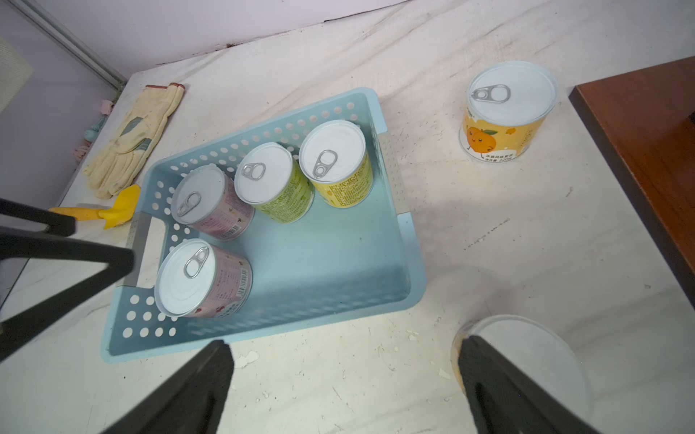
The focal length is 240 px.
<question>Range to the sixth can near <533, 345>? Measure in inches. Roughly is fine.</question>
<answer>6 inches.</answer>
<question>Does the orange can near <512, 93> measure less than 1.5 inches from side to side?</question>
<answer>no</answer>
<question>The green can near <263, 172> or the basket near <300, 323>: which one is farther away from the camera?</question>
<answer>Looks like the green can.</answer>
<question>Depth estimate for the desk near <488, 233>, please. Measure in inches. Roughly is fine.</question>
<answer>Looks like 10 inches.</answer>
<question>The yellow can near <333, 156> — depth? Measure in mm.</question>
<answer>Roughly 262 millimetres.</answer>
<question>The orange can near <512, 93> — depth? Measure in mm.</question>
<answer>236 millimetres, roughly.</answer>
